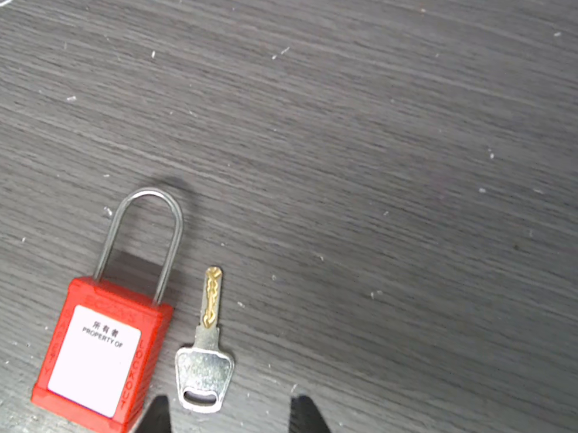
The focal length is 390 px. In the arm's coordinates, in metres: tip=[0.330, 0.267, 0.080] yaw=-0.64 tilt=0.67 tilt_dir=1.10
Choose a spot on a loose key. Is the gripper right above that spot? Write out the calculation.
Loose key: at (207, 352)
Going straight down, the gripper lands at: (252, 354)
Error right in the picture ≈ -0.018 m
Error up in the picture ≈ 0.000 m
Picture right, in the arm's axes = (cos(yaw), sin(yaw)) = (cos(-0.64), sin(-0.64)) = (0.802, -0.597)
Picture up, in the arm's axes = (-sin(yaw), cos(yaw)) = (0.597, 0.802)
Move = error right × picture right + error up × picture up = -0.018 × (0.802, -0.597) + 0.000 × (0.597, 0.802) = (-0.014, 0.011) m
Goal = tip + move = (0.330, 0.267) + (-0.014, 0.011) = (0.316, 0.278) m
Length of the move = √((-0.014)² + 0.011²) = 0.018 m
Lined up (within 0.02 m)? 0.018 < 0.02, so yes
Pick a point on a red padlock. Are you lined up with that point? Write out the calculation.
Red padlock: at (101, 358)
Going straight down, the gripper lands at: (252, 354)
Error right in the picture ≈ -0.053 m
Error up in the picture ≈ 0.001 m
Picture right, in the arm's axes = (cos(yaw), sin(yaw)) = (cos(-0.64), sin(-0.64)) = (0.802, -0.597)
Picture up, in the arm's axes = (-sin(yaw), cos(yaw)) = (0.597, 0.802)
Move = error right × picture right + error up × picture up = -0.053 × (0.802, -0.597) + 0.001 × (0.597, 0.802) = (-0.042, 0.032) m
Goal = tip + move = (0.330, 0.267) + (-0.042, 0.032) = (0.288, 0.299) m
Length of the move = √((-0.042)² + 0.032²) = 0.053 m
Lined up (within 0.02 m)? 0.053 ≥ 0.02, so no
